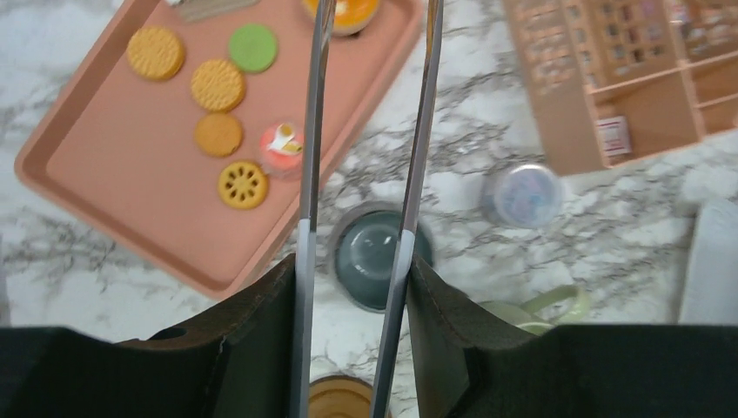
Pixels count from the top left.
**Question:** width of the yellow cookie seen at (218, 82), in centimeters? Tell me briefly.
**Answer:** Best guess: 4.7cm.

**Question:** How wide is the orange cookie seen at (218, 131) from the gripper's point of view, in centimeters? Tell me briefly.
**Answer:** Approximately 4.4cm.

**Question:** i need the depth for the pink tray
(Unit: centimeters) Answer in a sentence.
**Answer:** The depth is 34.9cm.

